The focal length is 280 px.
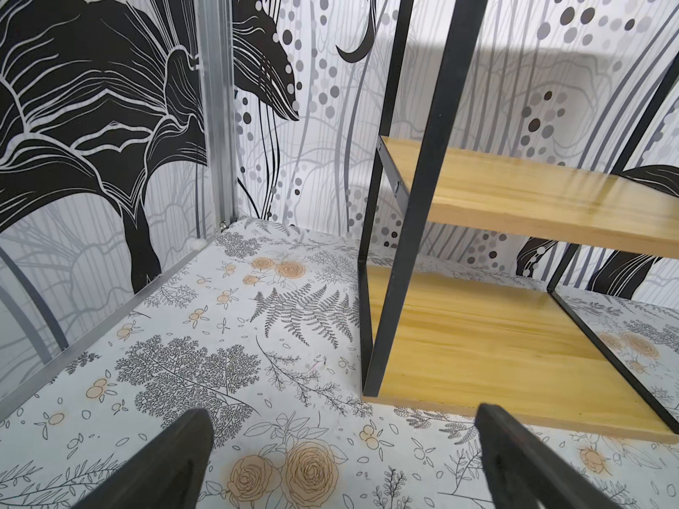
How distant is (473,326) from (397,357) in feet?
0.380

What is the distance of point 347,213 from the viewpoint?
0.521m

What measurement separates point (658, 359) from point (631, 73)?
1.123ft

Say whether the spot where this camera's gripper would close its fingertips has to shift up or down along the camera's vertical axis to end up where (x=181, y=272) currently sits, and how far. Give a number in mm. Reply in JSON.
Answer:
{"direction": "up", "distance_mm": 30}

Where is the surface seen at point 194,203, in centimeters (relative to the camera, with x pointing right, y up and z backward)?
(-24.0, 7.9, -47.4)

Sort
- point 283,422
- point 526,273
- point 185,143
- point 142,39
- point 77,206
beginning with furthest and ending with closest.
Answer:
1. point 526,273
2. point 185,143
3. point 142,39
4. point 77,206
5. point 283,422

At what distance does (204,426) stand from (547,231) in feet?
0.647

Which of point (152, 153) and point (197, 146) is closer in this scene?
point (152, 153)

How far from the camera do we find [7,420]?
0.200 m

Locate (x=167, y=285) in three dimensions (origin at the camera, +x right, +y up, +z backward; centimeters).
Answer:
(-20.0, -3.4, -33.3)

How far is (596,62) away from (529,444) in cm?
49.8

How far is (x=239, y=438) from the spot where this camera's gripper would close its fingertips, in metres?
0.157

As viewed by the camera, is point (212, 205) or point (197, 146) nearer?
point (197, 146)

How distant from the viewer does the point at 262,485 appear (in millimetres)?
190

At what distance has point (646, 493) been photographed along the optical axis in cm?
22.5

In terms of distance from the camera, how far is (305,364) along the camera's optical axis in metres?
0.274

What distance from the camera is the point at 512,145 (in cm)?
43.0

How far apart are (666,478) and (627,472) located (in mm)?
33

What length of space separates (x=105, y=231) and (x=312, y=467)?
0.329 metres

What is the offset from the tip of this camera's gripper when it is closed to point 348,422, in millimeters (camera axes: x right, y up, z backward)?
(8, -78, -139)

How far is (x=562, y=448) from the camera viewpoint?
24.4 cm

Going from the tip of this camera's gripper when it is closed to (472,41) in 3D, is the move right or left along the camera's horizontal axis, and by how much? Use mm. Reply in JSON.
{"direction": "right", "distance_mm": 58}

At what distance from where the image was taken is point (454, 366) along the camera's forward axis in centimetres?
28.4

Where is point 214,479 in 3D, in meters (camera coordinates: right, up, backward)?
(-0.082, -0.140, -0.188)

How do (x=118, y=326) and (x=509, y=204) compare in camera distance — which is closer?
(x=509, y=204)

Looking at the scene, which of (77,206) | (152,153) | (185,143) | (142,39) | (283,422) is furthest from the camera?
(185,143)

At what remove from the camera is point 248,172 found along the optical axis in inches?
20.55
